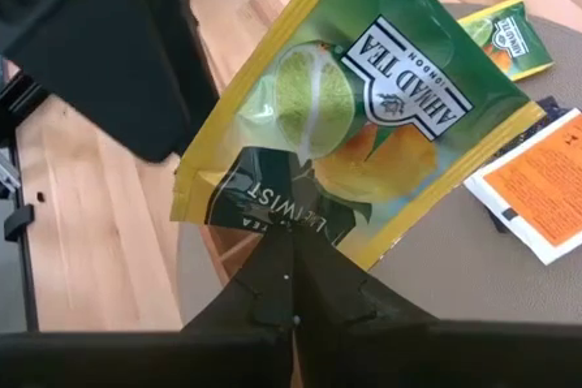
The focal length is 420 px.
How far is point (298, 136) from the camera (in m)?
0.09
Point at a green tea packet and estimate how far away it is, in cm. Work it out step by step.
Pixel: (370, 106)
Opposite edges: (224, 226), (451, 17)
Size in the image = √((451 - 224)² + (226 - 17)²) = 309 px
Real size ≈ 6.6 cm
Distance from the camera = focal length · real size / size in the image = 420 · 6.6 / 309 = 9.0 cm
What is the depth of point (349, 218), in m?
0.10
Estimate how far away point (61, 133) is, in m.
0.57
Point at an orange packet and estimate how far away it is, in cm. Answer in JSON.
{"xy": [567, 184], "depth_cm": 24.6}
